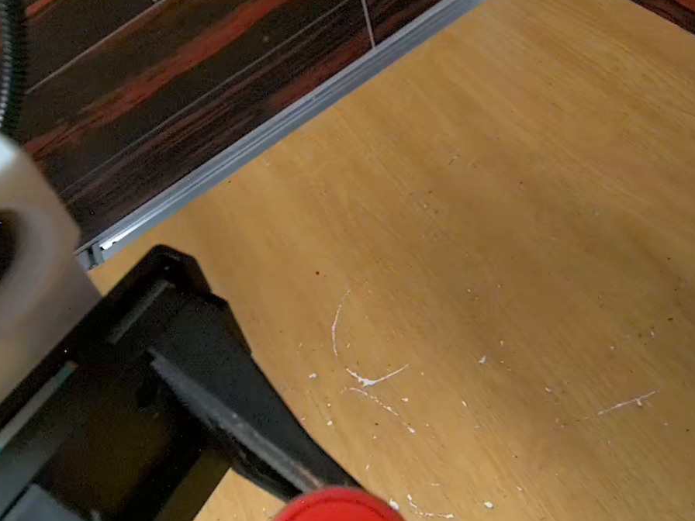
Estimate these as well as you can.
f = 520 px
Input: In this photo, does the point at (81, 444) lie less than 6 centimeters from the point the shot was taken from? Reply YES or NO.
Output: NO
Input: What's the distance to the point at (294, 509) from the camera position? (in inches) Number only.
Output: 3.5
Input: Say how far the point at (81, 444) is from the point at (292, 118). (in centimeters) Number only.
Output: 60.3
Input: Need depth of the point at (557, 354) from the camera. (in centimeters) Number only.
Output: 41.2
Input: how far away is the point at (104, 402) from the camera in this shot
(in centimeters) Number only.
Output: 12.4
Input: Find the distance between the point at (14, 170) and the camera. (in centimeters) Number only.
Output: 7.4
